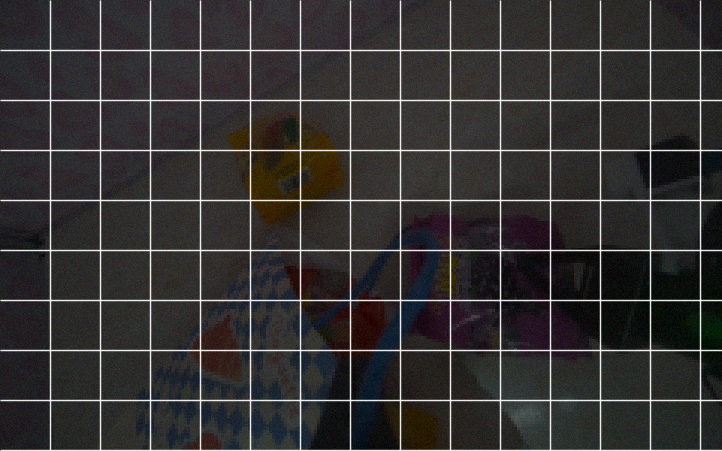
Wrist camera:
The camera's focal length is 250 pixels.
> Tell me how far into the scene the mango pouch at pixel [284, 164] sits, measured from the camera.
336 mm.
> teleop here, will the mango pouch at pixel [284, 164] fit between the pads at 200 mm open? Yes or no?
Yes.
